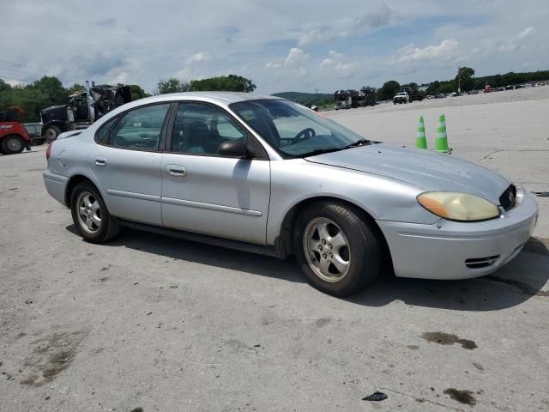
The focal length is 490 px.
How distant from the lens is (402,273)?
333 cm

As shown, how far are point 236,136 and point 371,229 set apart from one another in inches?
54.7

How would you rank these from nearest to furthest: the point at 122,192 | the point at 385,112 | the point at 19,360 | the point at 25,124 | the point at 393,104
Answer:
1. the point at 19,360
2. the point at 122,192
3. the point at 25,124
4. the point at 385,112
5. the point at 393,104

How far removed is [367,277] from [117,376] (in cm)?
173

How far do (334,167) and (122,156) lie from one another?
227 centimetres

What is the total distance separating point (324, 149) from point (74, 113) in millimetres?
25101

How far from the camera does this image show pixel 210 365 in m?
2.82

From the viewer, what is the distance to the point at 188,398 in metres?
2.52

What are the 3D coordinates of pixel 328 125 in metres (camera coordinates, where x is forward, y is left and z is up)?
(4.64, -0.52, 0.76)

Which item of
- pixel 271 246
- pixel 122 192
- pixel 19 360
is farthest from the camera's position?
pixel 122 192

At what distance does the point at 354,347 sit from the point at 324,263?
82cm

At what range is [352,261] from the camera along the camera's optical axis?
3377mm

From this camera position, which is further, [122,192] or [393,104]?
[393,104]

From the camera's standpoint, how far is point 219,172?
4004 millimetres

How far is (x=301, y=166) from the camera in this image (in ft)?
12.0

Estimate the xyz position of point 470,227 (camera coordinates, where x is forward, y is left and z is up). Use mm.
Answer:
(3117, -1253, -134)

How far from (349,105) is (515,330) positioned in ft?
192

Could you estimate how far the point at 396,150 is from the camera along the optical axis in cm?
423

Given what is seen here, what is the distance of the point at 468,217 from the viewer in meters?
3.16

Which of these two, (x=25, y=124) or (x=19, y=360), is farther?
(x=25, y=124)

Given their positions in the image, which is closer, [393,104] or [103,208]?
[103,208]

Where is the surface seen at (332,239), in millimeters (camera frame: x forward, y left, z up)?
(3525, -419, -239)

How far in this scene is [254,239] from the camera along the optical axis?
3.92 metres
